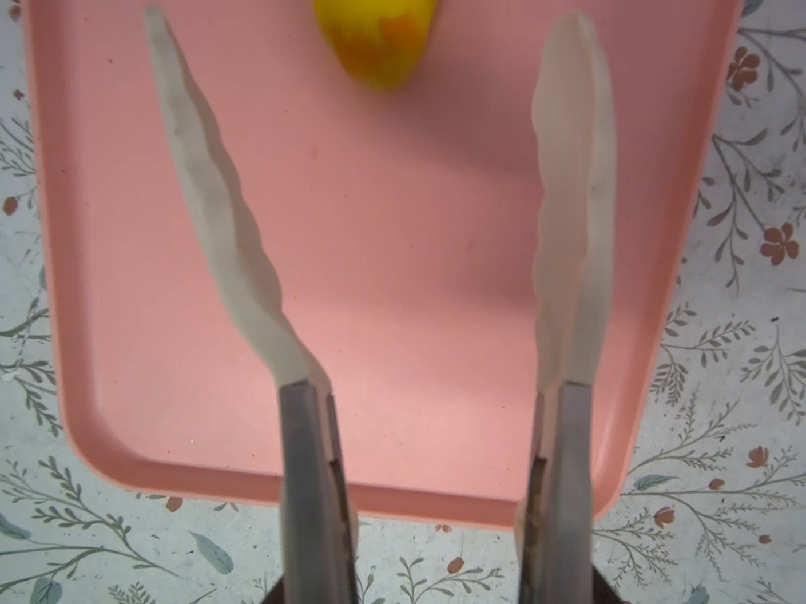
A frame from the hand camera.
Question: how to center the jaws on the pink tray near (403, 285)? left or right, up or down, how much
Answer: left 1.6 centimetres / up 2.6 centimetres

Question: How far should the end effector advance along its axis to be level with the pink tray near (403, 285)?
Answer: 10.7 centimetres

